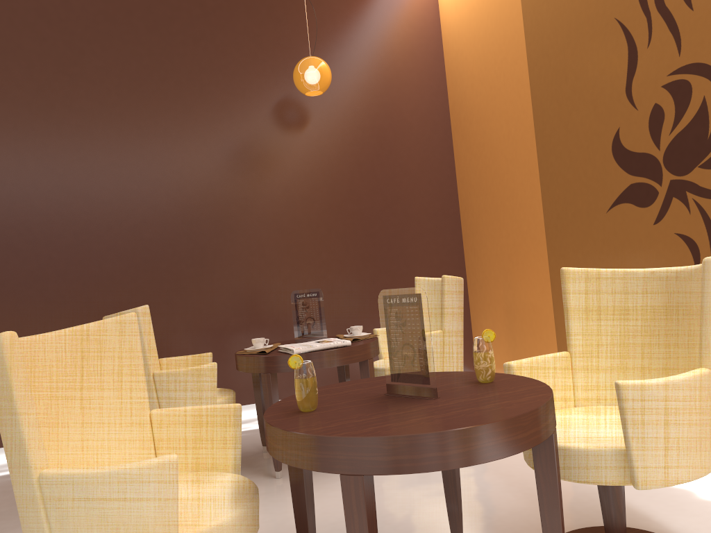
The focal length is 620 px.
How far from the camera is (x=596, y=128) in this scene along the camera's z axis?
133 inches

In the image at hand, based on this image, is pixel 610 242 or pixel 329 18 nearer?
pixel 610 242

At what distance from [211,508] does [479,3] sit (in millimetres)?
4255

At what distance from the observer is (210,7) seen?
512 cm

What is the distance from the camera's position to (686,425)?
183cm

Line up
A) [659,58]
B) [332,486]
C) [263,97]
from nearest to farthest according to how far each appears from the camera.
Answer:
[659,58]
[332,486]
[263,97]

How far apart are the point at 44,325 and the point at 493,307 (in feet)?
11.3

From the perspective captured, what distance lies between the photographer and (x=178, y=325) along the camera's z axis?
4.92 m

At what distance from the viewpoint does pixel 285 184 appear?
5.23 metres

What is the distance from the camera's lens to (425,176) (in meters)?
5.50

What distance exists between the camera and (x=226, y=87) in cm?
513

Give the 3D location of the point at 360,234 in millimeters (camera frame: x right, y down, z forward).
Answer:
(45, -275, 5360)

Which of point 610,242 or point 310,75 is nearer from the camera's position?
point 610,242

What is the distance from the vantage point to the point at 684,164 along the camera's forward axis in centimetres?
275

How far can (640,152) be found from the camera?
3038 millimetres

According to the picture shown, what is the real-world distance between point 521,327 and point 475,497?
1.94 m

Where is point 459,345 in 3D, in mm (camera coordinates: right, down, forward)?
(673, 512, 3966)

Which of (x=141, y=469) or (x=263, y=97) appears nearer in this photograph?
(x=141, y=469)

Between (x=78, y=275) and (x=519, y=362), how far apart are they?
3580 millimetres

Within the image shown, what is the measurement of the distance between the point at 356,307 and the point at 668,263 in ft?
9.36

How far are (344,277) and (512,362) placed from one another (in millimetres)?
3049

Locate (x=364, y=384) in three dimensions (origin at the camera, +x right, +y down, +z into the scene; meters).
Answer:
(0.03, 0.42, 2.20)

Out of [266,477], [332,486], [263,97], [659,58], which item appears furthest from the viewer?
[263,97]
